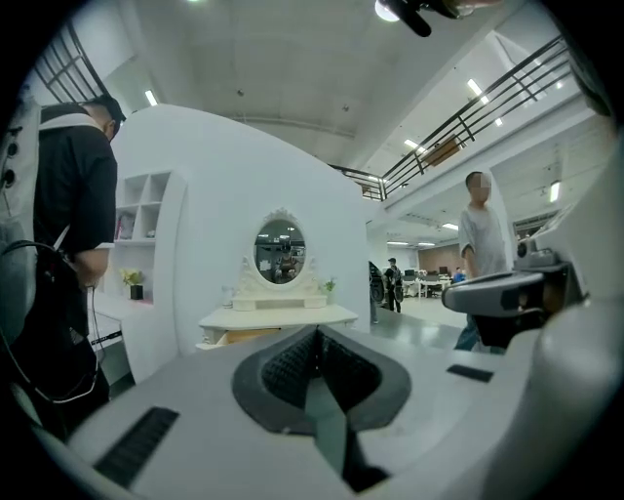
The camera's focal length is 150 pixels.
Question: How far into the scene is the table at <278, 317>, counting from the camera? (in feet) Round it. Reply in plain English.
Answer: By my estimate, the table at <278, 317> is 3 ft from the camera.

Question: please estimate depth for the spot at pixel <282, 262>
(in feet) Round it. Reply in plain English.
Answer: The spot at pixel <282, 262> sits 4 ft from the camera.

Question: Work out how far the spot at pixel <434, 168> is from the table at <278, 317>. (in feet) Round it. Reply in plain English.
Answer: The direct distance between the spot at pixel <434, 168> and the table at <278, 317> works out to 12 ft.

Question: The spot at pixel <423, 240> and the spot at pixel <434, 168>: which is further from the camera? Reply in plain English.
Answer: Of the pair the spot at pixel <423, 240> and the spot at pixel <434, 168>, the one farther out is the spot at pixel <423, 240>.

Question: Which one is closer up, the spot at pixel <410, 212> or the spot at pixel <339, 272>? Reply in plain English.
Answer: For the spot at pixel <410, 212> versus the spot at pixel <339, 272>, closer to the camera is the spot at pixel <339, 272>.

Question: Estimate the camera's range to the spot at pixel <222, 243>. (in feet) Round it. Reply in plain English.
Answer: The estimated depth of the spot at pixel <222, 243> from the camera is 4 ft.

